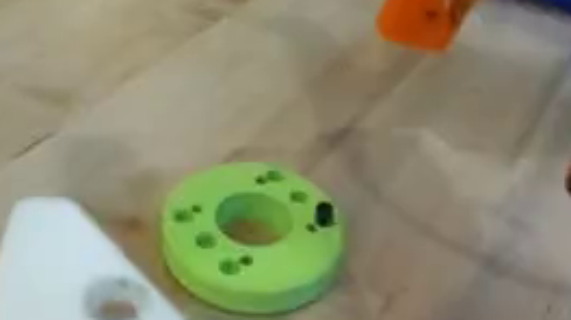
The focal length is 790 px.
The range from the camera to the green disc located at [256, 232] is forty centimetres.
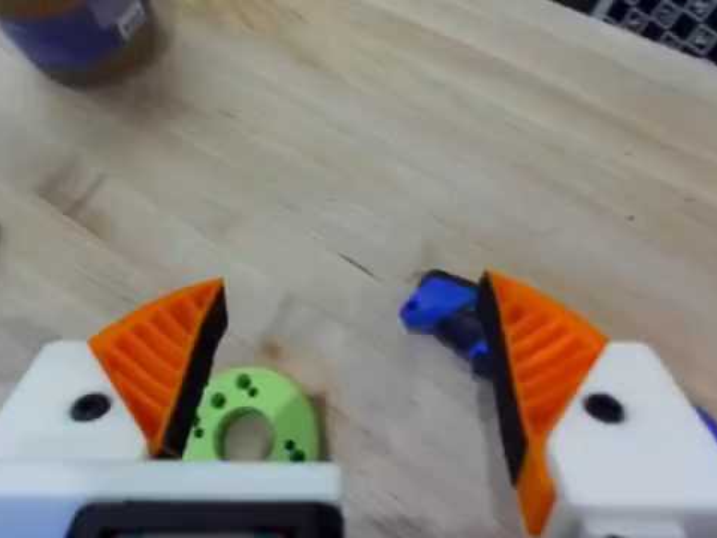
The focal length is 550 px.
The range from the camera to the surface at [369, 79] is forty-six centimetres.
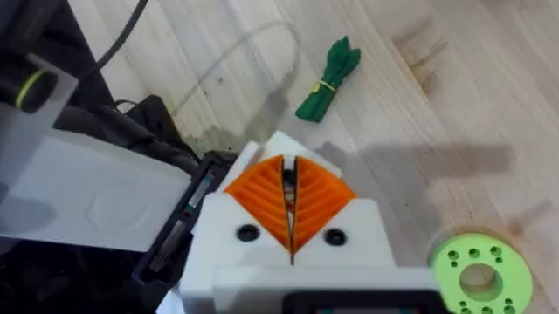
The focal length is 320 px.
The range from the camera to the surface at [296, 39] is thirty-eight centimetres.
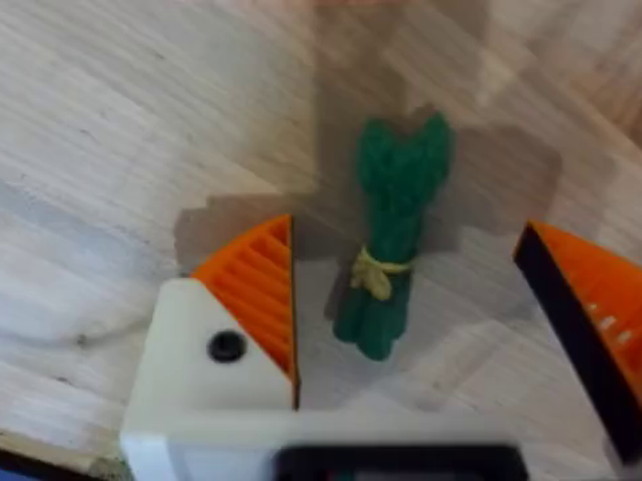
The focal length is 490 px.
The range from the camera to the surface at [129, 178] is eighteen centimetres.
